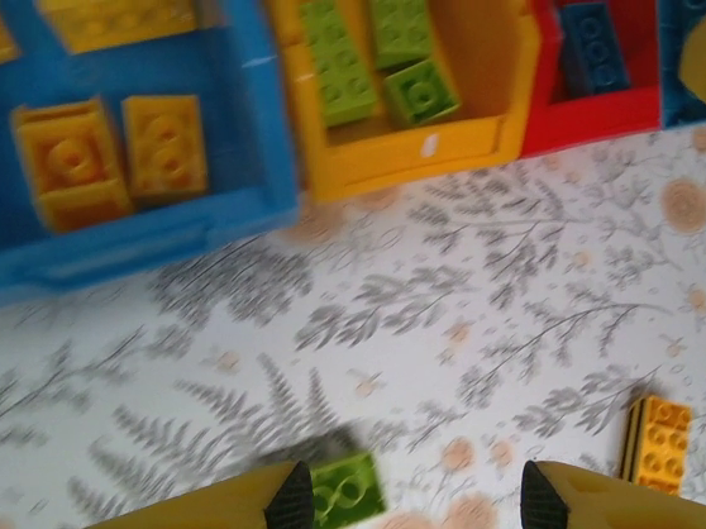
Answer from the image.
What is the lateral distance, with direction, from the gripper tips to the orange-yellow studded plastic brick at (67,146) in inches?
Left: 5.8 inches.
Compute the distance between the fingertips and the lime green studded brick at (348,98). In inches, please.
9.0 inches.
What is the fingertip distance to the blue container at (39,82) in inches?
11.1 inches.
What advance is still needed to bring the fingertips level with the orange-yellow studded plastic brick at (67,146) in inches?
5.7 inches.
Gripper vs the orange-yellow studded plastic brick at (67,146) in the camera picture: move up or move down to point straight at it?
Up.
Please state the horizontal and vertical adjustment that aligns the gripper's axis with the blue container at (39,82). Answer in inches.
Left: 7.4 inches, up: 2.6 inches.
